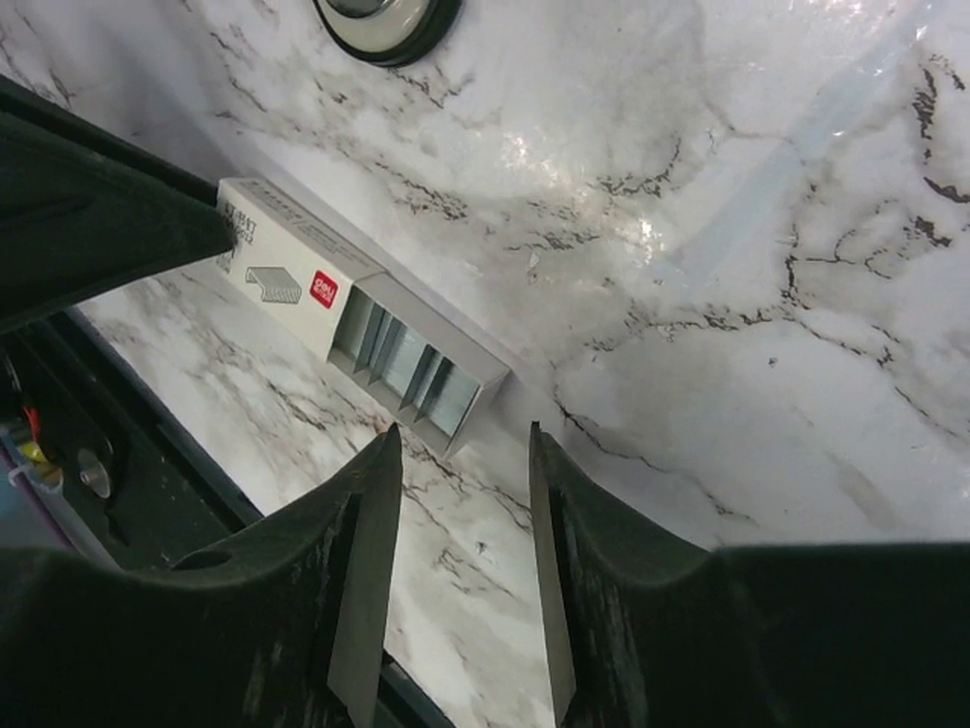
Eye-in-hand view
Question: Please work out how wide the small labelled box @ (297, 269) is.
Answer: 3.2 cm.

